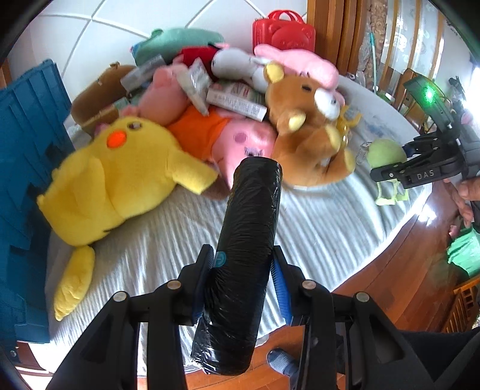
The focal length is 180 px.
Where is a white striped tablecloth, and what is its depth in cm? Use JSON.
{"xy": [315, 228], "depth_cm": 22.9}
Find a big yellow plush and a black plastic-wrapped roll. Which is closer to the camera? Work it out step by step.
Big yellow plush: at (120, 179), depth ~ 16.2 cm
Black plastic-wrapped roll: at (246, 240), depth ~ 10.9 cm
Comparison: 10.9 < 16.2
Closer to the camera: black plastic-wrapped roll
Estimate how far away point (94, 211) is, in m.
0.154
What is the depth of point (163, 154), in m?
0.186
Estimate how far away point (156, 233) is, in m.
0.231
